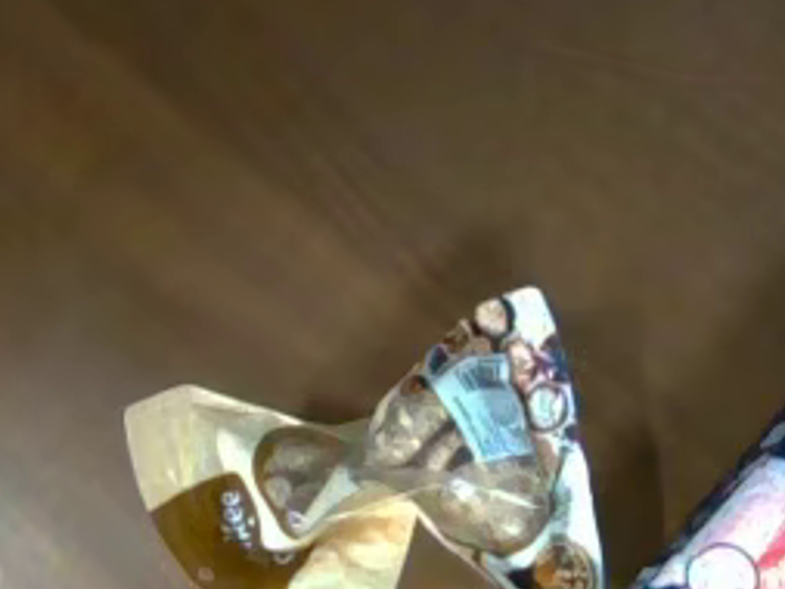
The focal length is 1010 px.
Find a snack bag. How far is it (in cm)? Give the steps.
Location: (293, 500)
Edge pixels: (179, 559), (578, 444)
Size in pixels = sqrt((578 - 179)^2 + (559 - 444)^2) = 415 px
Real size: about 17.9 cm
Depth = focal length * real size / size in pixels = 1010 * 17.9 / 415 = 43.6 cm
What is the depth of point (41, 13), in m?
0.561
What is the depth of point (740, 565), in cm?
39.6
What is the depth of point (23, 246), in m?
0.532
